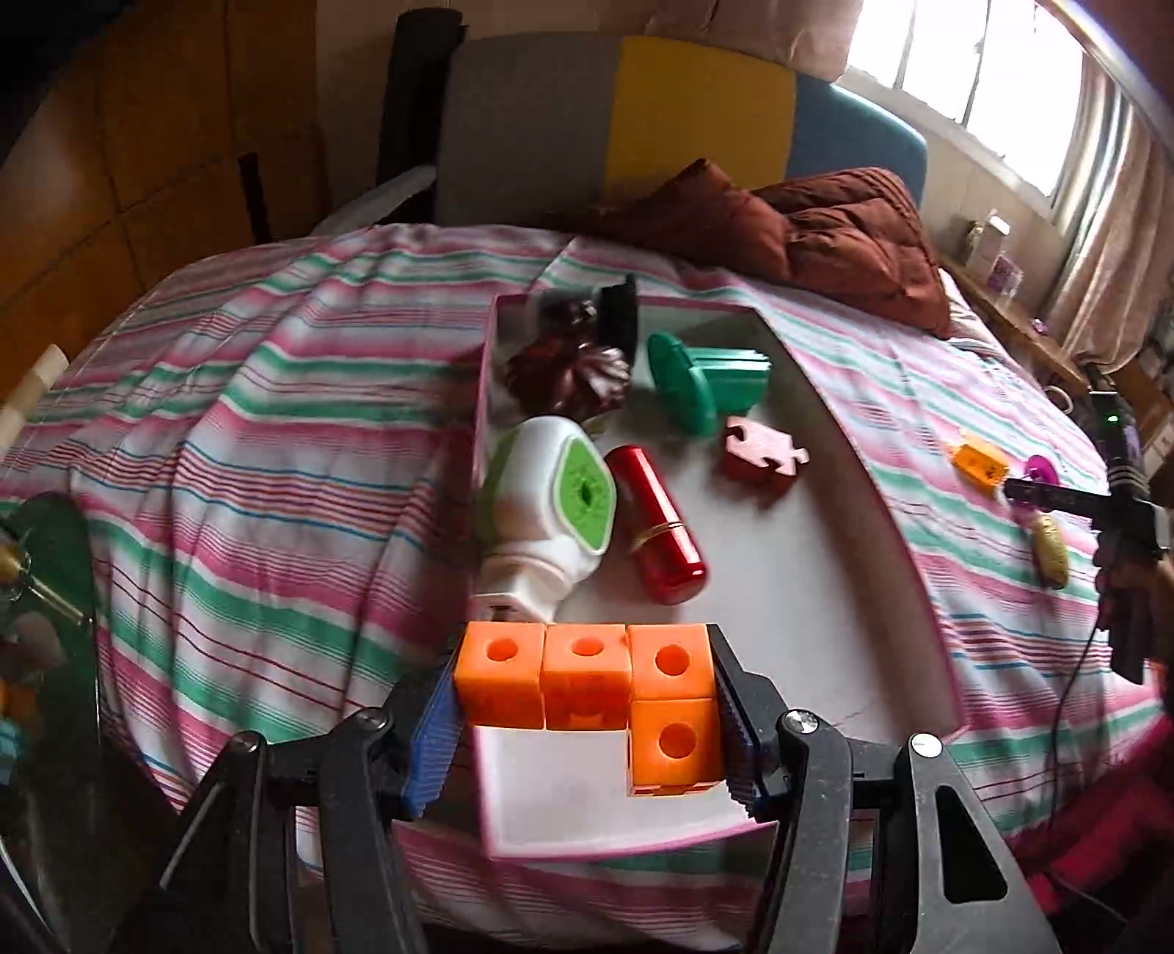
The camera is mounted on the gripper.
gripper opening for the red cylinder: 0.9 inches
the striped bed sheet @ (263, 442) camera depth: 9.0 inches
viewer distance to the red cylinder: 6.7 inches
